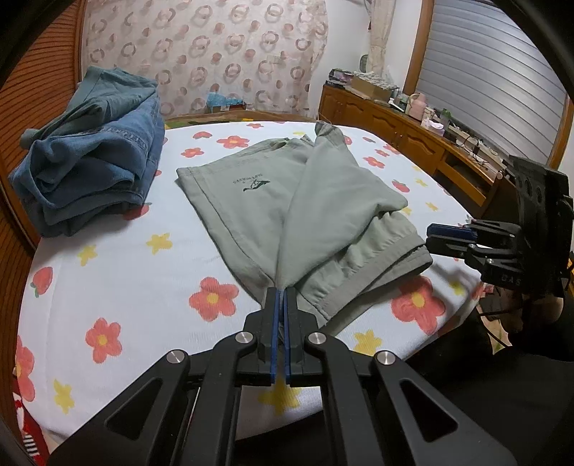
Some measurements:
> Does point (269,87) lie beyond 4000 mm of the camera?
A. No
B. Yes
A
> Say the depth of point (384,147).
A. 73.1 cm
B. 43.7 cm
B
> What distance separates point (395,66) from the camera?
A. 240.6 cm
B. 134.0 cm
B
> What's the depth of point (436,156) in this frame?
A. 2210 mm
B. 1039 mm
B
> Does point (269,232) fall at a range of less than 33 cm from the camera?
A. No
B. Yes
B
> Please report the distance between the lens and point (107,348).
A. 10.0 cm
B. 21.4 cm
A
